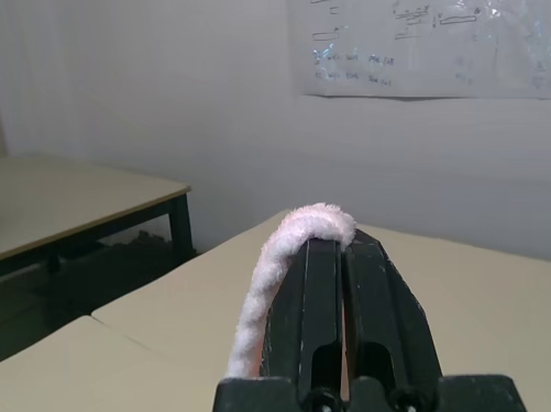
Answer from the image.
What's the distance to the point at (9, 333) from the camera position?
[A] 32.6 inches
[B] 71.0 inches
[B]
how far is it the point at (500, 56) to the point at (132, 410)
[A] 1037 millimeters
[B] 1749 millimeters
[A]
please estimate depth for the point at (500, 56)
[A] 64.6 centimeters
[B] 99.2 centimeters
[B]
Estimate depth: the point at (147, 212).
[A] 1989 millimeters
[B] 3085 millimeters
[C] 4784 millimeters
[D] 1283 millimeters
[D]
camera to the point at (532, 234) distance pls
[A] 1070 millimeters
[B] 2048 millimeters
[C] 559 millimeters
[A]
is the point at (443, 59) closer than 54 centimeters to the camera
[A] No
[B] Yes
[A]
